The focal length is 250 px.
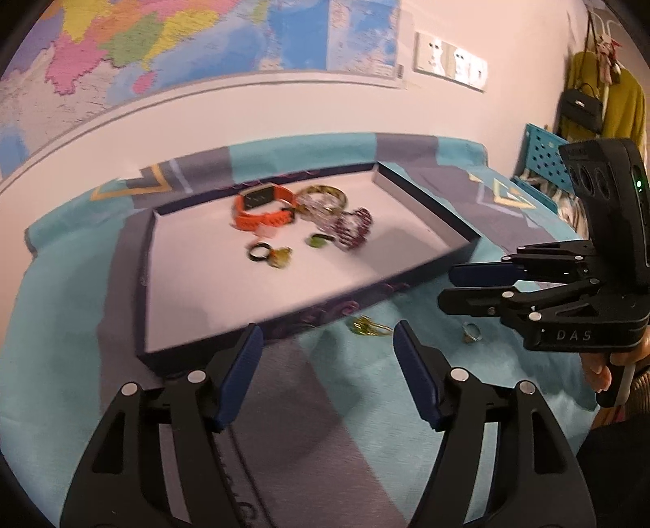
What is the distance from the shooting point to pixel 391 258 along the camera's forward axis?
0.747 feet

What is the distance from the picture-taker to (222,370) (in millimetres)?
78

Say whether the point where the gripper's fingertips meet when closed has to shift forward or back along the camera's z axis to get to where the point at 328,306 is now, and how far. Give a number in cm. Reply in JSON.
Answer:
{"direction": "forward", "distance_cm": 2.5}

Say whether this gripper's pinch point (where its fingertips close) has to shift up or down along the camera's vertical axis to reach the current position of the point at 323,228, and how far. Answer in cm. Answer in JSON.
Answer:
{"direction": "up", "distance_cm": 6.9}

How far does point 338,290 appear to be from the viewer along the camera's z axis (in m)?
0.197

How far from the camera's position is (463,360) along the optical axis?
6.04 inches

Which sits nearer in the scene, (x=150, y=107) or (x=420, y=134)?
(x=150, y=107)

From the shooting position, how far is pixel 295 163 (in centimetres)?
37.5

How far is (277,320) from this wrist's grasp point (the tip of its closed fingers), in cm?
3.1

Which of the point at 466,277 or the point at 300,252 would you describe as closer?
the point at 466,277

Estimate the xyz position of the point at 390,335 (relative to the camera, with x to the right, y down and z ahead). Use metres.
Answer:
(0.045, 0.053, 0.170)

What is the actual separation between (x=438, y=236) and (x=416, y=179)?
14.2 centimetres

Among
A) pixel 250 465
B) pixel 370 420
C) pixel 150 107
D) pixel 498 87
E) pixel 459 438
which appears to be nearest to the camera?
pixel 459 438

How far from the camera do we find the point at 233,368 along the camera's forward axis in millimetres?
80

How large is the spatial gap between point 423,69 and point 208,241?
0.485m

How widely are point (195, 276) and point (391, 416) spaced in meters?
0.187

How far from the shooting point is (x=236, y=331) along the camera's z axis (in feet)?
0.437

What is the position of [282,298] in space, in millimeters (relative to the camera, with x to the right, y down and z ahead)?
(-34, 28, 188)

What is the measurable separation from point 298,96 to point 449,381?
401 millimetres

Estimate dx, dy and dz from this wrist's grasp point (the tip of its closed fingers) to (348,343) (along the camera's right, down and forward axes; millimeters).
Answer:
(15, 21, 34)

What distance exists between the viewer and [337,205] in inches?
10.61

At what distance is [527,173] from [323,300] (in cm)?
96.4

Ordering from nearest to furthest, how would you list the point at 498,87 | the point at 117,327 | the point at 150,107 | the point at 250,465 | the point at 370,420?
1. the point at 250,465
2. the point at 370,420
3. the point at 117,327
4. the point at 150,107
5. the point at 498,87

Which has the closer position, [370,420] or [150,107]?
[370,420]

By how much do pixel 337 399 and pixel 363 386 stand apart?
0.019 meters

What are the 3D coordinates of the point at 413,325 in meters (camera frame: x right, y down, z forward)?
(0.065, 0.048, 0.177)

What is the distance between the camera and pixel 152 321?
0.146m
